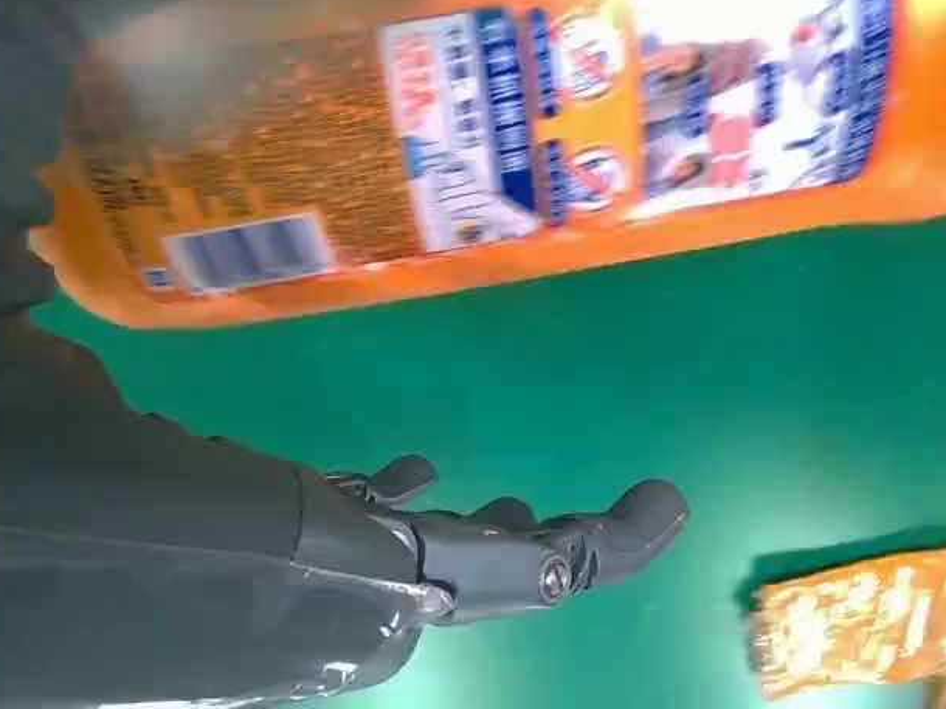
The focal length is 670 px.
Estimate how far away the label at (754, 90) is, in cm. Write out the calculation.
Real span ~ 4.8 cm
Endpoints: (643, 91), (885, 89)
Apparent span = sqrt((885 - 643)**2 + (91 - 89)**2) = 242 px
Depth = focal length * real span / apparent span = 670 * 4.8 / 242 = 13.3 cm
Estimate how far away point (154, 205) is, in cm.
13.1
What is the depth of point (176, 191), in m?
0.13
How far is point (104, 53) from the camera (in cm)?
11.7
